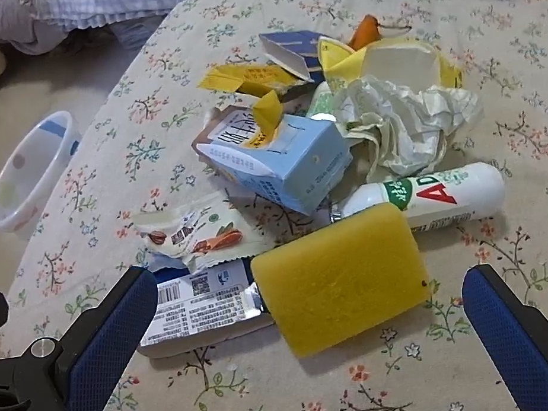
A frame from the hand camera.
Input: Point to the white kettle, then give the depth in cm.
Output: I can't tell, because I don't see any white kettle.
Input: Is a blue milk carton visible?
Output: yes
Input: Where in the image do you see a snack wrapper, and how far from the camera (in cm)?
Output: (190, 231), 24.2 cm
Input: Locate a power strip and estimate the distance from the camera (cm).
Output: I don't see the power strip anywhere in the frame.
